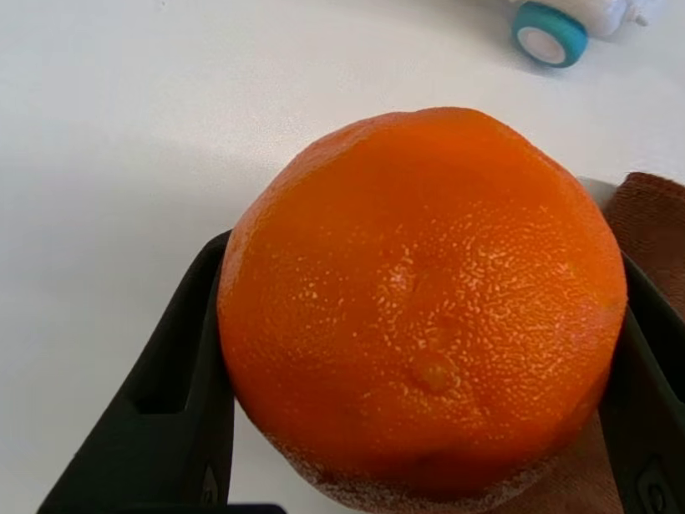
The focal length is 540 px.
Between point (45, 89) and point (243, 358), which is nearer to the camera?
point (243, 358)

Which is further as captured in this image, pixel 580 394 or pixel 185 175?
pixel 185 175

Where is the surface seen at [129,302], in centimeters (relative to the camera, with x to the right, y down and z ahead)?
(-7.2, 1.6, 18.4)

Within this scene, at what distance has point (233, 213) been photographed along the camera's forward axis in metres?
0.184

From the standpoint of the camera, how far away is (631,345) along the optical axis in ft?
0.279

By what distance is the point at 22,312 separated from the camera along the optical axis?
0.184 m

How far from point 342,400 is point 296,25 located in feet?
0.475

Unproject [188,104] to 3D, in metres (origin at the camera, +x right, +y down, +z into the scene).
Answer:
(-0.051, -0.051, 0.182)

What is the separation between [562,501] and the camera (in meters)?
0.155

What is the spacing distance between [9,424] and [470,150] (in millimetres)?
183

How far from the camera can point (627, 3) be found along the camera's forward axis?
0.154 meters

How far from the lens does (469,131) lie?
0.086 m

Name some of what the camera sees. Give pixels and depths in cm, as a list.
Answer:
- orange (422, 309): 7.3 cm

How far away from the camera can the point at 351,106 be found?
18.3cm

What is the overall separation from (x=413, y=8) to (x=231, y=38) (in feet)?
0.201

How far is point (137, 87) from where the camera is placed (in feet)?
0.594

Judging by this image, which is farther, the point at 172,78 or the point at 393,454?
the point at 172,78

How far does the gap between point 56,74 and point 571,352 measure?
17.9cm
